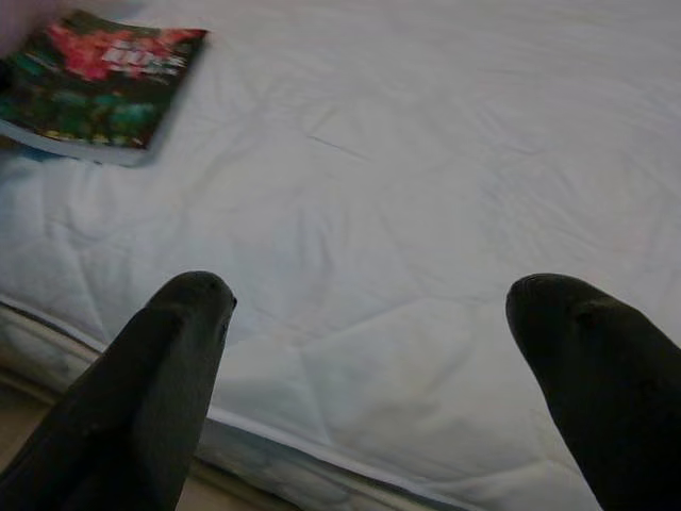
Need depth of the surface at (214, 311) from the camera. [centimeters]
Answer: 9.1 centimeters.
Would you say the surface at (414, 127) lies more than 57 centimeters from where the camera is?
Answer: No.
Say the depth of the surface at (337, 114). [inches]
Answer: 15.8 inches.
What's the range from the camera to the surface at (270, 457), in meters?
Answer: 0.335 meters.
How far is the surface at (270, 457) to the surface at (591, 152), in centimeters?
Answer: 36.4 centimeters.
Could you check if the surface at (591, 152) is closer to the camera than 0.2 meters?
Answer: No.
